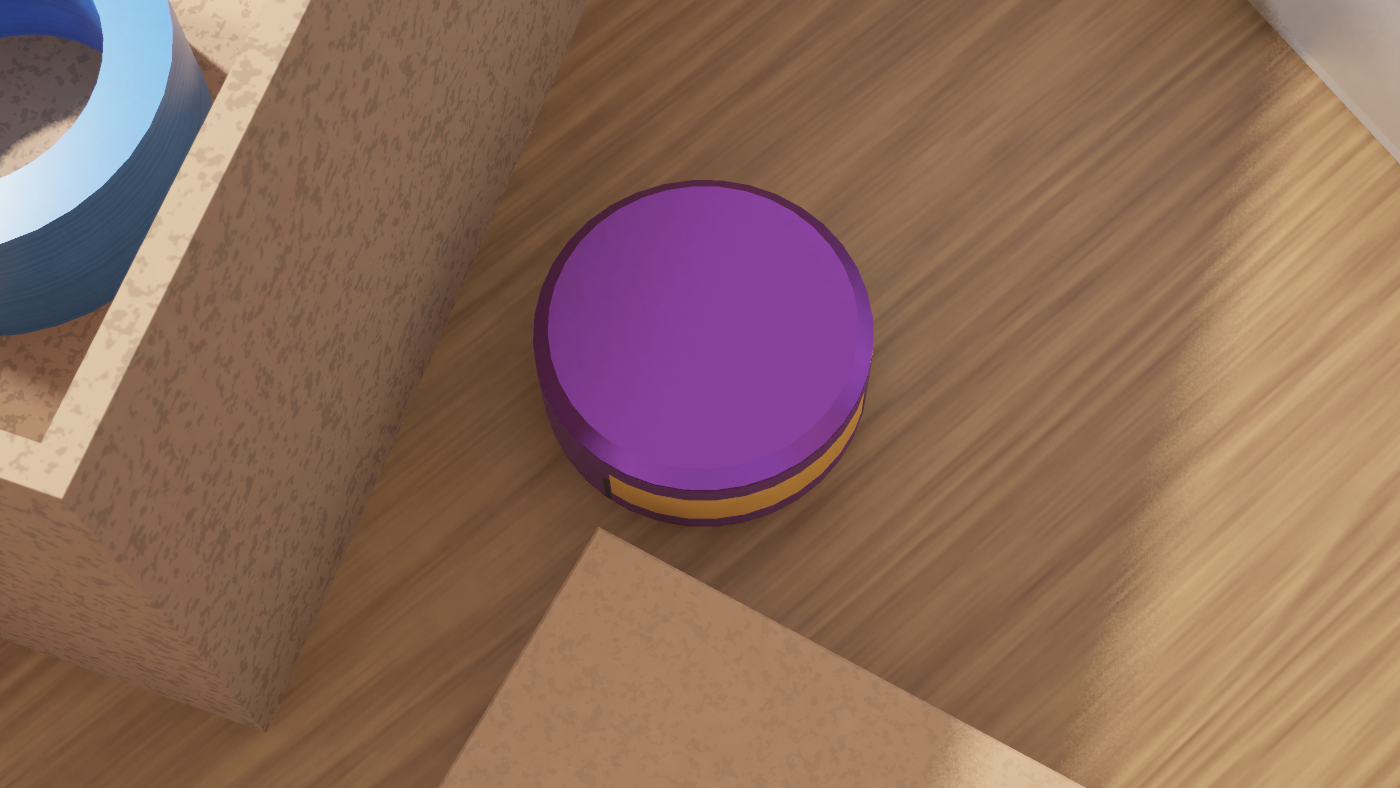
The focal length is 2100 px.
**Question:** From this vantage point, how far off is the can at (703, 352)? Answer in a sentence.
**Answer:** The camera sees the can at (703, 352) at a depth of 51.7 centimetres.

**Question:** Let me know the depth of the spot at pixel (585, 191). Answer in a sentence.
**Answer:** In camera coordinates, the spot at pixel (585, 191) has a depth of 57.4 centimetres.

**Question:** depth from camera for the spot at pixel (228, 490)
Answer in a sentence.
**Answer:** Measured from the camera, the spot at pixel (228, 490) is 43.9 centimetres away.

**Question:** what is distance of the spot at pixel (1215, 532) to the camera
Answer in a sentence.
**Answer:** The spot at pixel (1215, 532) is at a depth of 53.4 centimetres.

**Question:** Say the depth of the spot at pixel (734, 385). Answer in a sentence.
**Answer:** The spot at pixel (734, 385) has a depth from the camera of 51.4 centimetres.

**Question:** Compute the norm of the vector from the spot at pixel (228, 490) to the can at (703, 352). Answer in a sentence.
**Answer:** Going straight from the spot at pixel (228, 490) to the can at (703, 352) covers 13.0 centimetres.

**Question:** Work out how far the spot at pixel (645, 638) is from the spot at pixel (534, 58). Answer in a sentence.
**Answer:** Between the spot at pixel (645, 638) and the spot at pixel (534, 58), the distance is 16.4 centimetres.

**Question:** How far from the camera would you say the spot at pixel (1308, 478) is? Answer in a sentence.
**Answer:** The spot at pixel (1308, 478) has a depth from the camera of 53.9 centimetres.

